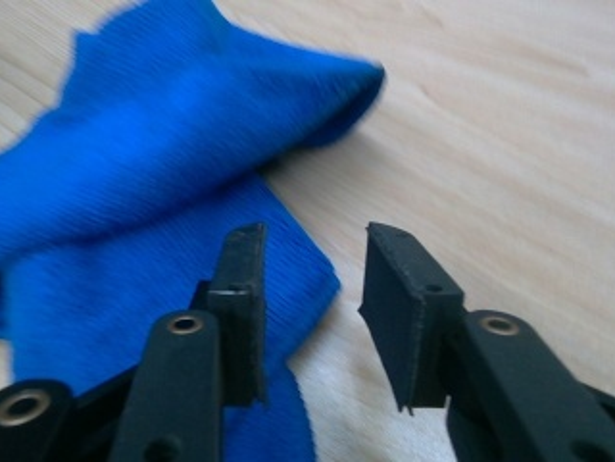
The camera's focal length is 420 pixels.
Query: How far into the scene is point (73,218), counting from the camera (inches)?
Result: 5.2in
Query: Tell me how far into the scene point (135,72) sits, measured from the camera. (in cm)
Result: 14.4cm
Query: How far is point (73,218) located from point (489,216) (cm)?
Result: 14.6cm
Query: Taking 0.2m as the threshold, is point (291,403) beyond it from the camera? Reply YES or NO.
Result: NO
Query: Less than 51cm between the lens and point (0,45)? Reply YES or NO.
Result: YES
